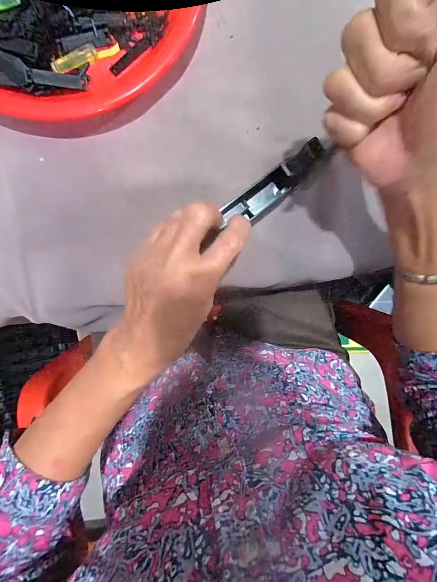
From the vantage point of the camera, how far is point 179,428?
276 mm

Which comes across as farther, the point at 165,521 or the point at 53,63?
the point at 53,63

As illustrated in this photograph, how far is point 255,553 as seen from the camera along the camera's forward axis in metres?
0.152

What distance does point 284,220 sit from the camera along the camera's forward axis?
27.5 cm

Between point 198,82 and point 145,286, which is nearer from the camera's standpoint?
point 145,286

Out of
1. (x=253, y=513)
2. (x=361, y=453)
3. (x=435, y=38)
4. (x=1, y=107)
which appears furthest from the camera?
(x=1, y=107)

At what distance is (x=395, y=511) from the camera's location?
0.171 m

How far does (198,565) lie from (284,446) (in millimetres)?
97

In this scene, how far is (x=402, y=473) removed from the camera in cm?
19.4

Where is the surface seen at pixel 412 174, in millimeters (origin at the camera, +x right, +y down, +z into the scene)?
(113, -68, 165)

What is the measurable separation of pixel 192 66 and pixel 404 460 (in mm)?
368

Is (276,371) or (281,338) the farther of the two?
(281,338)

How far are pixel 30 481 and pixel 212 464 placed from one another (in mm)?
132

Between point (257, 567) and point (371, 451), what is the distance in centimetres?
12.1

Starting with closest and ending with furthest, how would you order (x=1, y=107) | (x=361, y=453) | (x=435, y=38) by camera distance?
(x=435, y=38)
(x=361, y=453)
(x=1, y=107)

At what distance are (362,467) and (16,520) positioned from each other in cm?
25.3

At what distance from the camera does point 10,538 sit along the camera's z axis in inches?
8.01

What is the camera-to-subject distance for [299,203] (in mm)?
272

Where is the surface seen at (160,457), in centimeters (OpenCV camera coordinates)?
(-5.5, 16.0, 27.0)

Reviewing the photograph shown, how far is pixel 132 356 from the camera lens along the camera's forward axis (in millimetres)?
214

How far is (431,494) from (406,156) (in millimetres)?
208

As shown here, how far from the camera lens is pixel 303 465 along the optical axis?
0.212 meters

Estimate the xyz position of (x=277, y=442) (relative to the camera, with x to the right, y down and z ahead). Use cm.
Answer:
(4.7, 12.1, 22.5)
